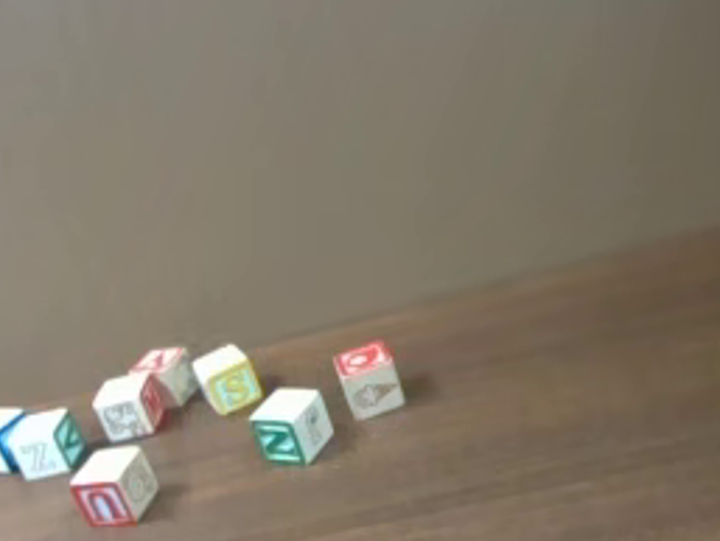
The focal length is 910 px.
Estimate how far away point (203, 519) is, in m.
0.46
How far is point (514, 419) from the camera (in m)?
0.47
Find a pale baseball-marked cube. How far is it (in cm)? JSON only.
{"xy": [289, 424], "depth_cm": 47.6}
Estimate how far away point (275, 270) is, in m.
0.62
